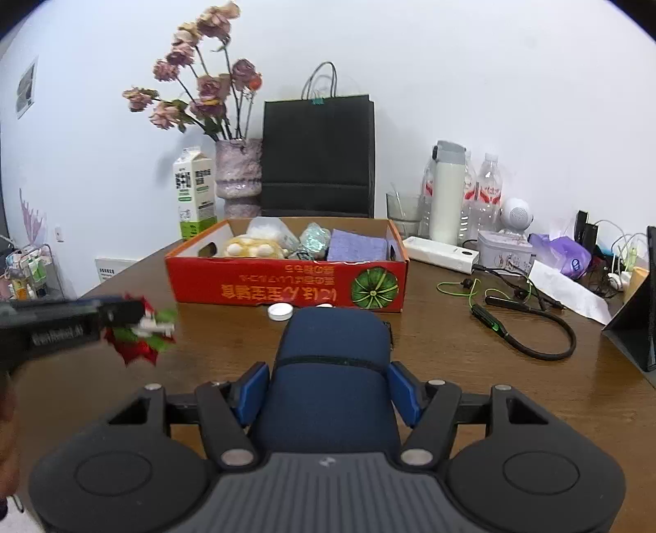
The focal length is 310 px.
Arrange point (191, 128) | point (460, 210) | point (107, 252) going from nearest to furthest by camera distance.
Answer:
point (460, 210) < point (191, 128) < point (107, 252)

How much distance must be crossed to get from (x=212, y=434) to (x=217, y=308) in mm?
360

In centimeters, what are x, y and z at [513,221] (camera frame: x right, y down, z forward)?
(42.2, -17.0, 59.4)

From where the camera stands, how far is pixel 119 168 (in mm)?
875

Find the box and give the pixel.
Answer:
(287,287)

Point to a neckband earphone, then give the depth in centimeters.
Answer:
(488, 320), 35.4 centimeters

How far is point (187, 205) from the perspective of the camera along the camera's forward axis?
661 millimetres

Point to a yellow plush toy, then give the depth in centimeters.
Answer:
[252, 249], 47.6 centimeters

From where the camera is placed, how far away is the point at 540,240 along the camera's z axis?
483 mm

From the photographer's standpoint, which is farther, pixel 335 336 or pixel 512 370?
pixel 512 370

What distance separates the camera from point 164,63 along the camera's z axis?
48.5 centimetres

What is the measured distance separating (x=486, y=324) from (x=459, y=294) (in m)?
0.09

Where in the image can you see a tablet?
[640,320]

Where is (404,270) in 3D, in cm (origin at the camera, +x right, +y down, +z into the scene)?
(8.9, -3.0, 35.8)

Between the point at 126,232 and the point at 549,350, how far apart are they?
1.32m

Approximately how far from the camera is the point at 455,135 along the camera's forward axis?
0.60 m

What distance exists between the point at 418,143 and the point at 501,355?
1.790 ft

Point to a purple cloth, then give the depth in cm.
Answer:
(357, 246), 51.0 cm

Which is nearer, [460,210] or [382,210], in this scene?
[460,210]

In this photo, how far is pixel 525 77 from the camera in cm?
47.5

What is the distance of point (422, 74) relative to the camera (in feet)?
1.82

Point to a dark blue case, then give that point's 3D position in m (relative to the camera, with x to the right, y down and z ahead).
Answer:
[334,369], at (0.002, 0.030, 0.120)

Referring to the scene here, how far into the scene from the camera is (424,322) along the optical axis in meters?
0.37
